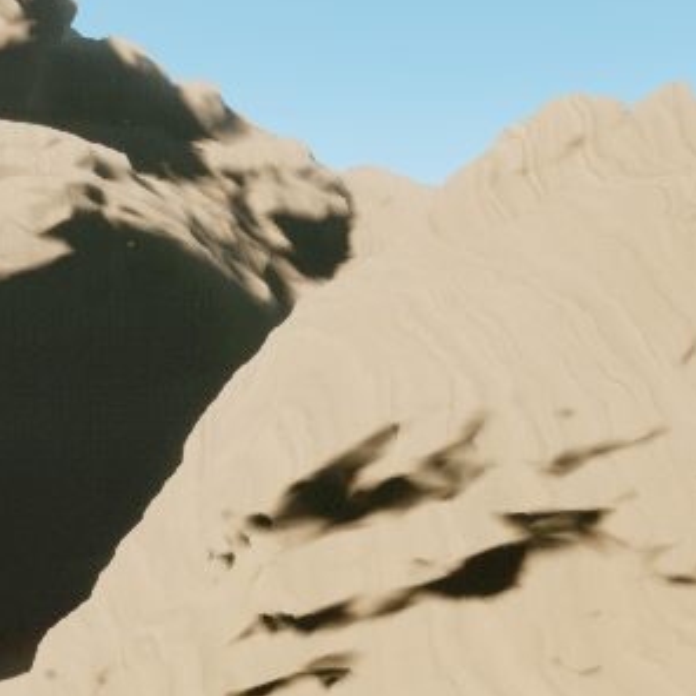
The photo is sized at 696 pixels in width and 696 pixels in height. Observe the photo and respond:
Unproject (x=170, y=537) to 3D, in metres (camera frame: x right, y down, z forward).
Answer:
(-8.38, 9.27, 37.91)

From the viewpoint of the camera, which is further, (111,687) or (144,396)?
(144,396)

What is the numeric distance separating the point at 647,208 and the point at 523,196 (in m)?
6.74

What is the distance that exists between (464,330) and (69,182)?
48020mm

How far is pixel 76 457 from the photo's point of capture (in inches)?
2513

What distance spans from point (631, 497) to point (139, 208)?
55.0 metres

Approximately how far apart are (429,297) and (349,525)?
9.26 m

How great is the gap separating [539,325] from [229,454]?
13473 mm

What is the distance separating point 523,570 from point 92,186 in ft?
177

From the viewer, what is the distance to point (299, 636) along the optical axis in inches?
1114

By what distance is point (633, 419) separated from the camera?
25.3 meters

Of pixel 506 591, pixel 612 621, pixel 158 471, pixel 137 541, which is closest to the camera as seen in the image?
pixel 612 621

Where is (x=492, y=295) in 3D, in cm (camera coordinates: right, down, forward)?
(598, -212, 3005)

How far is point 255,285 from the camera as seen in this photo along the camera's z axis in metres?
81.6

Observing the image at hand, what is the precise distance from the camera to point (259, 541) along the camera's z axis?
29.1 m

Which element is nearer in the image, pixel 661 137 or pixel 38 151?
pixel 661 137

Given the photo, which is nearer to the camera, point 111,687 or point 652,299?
point 652,299

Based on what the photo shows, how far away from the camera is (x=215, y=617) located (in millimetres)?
31248

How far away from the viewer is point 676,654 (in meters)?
22.4

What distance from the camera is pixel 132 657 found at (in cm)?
3442

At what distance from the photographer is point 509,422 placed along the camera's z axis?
25.6 meters

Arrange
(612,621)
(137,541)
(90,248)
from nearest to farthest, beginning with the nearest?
(612,621) < (137,541) < (90,248)

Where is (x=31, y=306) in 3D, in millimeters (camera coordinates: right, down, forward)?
(-23884, -3071, 62018)
